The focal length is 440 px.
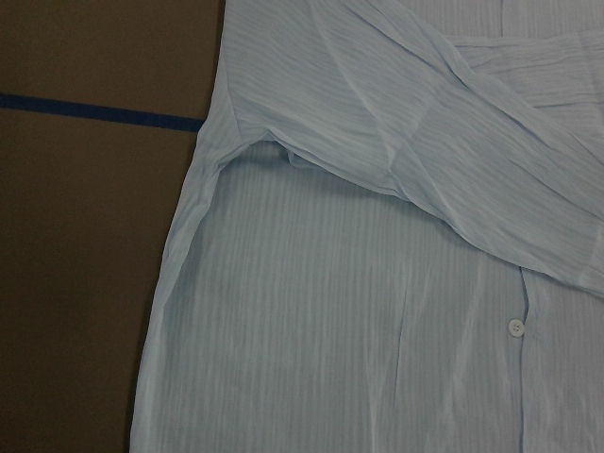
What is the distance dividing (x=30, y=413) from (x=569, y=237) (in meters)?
0.39

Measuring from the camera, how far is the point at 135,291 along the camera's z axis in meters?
0.27

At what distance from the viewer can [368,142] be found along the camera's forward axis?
318 mm

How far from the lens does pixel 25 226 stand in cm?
26.7

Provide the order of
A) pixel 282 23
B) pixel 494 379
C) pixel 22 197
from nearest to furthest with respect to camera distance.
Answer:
1. pixel 22 197
2. pixel 494 379
3. pixel 282 23

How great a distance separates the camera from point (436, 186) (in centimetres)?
32.5

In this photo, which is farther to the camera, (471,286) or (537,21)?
(537,21)

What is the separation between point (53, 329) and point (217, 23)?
0.776 feet

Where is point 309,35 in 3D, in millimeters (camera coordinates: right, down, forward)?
(5, -148, 335)

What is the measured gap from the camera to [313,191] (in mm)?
310

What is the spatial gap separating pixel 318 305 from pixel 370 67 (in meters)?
0.19

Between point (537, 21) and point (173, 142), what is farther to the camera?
point (537, 21)

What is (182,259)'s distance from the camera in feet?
0.91

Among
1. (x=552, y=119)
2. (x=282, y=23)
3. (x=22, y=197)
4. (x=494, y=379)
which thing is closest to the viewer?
(x=22, y=197)

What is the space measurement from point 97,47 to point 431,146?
248 millimetres

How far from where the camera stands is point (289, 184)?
30.7 cm

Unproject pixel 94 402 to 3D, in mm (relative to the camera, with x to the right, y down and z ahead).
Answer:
(-121, 101, 255)

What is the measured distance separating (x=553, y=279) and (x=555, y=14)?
24.1 centimetres

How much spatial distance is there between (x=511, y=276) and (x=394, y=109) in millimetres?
153

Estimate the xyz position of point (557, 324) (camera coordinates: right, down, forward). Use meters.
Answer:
(0.189, 0.071, 0.325)

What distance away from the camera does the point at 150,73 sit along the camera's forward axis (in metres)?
0.30

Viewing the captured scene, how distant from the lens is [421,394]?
0.966 feet

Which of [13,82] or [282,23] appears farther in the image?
[282,23]
